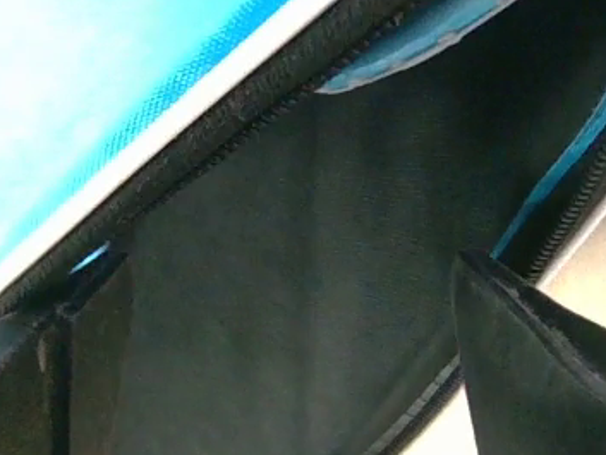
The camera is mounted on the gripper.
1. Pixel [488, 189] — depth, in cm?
16.4 cm.
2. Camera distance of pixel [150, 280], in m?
Pixel [150, 280] sits about 0.220 m away.
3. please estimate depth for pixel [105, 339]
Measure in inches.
Somewhere near 5.0 in.
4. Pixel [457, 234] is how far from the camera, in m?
Pixel [457, 234] sits about 0.171 m away.
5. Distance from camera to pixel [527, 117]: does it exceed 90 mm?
yes
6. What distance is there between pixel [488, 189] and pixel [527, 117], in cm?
It's about 1.8 cm.
